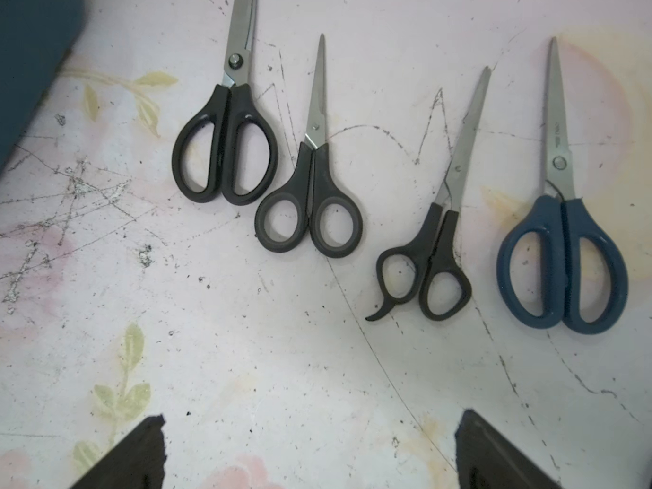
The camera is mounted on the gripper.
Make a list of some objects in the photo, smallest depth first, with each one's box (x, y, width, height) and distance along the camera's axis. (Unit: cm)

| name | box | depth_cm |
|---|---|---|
| blue-handled scissors | [497, 37, 131, 297] | 17.9 |
| black-handled scissors | [366, 67, 125, 255] | 18.5 |
| black-handled scissors | [254, 34, 109, 224] | 19.7 |

